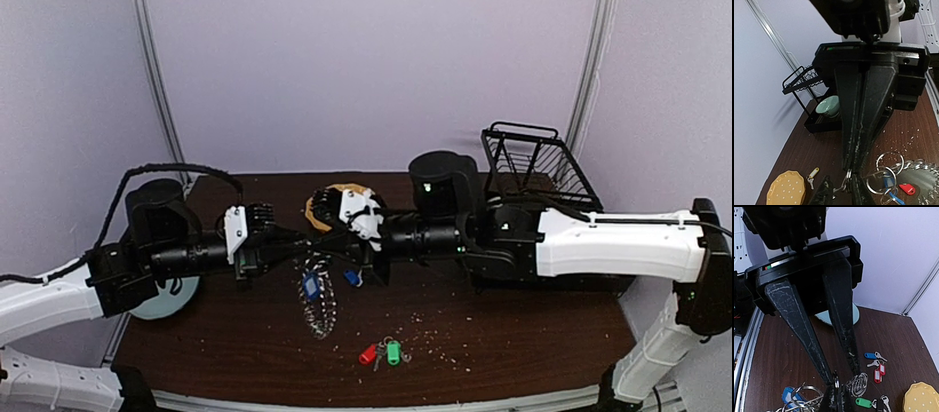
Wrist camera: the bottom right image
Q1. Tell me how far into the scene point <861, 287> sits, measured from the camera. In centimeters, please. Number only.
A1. 69.9

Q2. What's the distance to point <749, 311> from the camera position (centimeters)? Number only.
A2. 42.6

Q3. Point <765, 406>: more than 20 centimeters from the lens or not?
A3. Yes

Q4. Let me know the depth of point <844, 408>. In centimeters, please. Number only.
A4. 6.4

